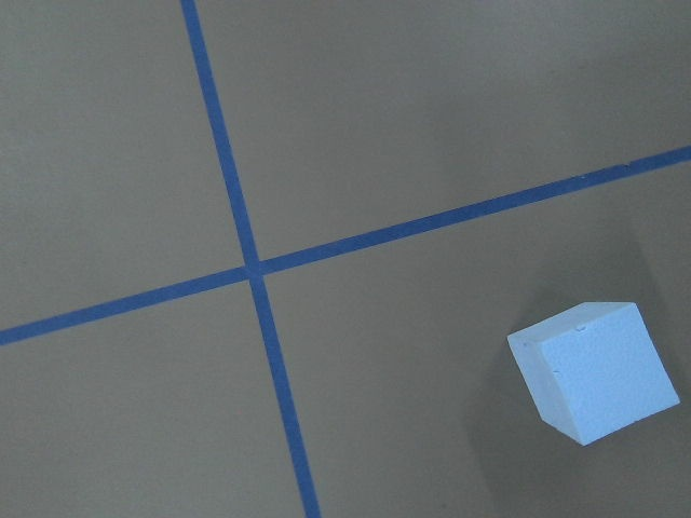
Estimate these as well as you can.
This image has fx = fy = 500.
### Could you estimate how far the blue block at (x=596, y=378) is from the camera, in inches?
11

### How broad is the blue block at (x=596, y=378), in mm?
79

